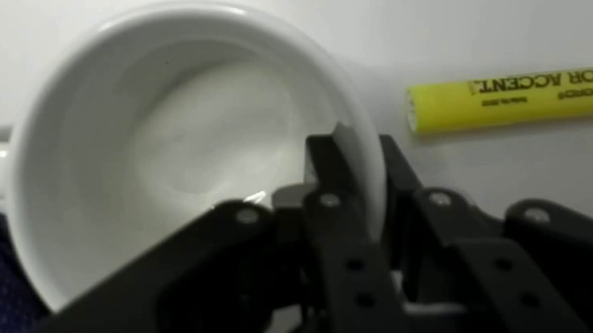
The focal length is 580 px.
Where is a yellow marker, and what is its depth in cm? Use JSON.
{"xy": [515, 99], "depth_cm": 20.8}
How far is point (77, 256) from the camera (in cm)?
16.1
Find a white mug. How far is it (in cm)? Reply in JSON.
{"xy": [175, 111], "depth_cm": 21.6}
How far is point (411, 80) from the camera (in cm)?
22.4
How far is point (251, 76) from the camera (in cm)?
21.6
